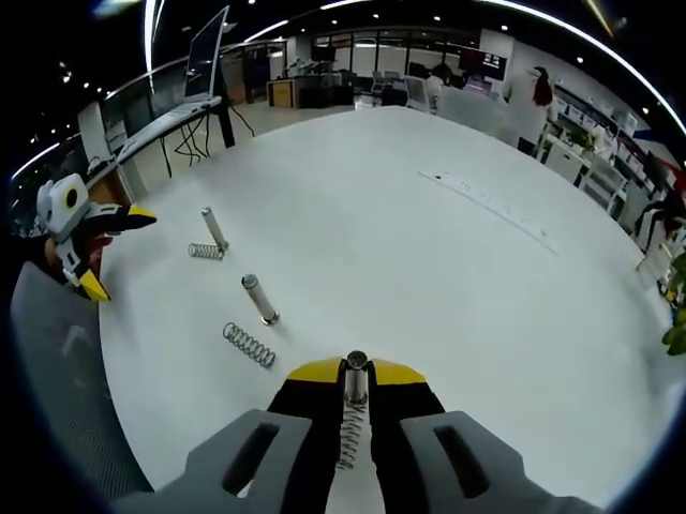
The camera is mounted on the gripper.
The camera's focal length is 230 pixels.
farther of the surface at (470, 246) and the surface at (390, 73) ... the surface at (390, 73)
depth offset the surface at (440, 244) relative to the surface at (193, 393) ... 0.12 m
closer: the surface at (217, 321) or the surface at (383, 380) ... the surface at (383, 380)
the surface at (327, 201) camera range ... 0.31 m
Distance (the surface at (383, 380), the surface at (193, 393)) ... 0.17 m
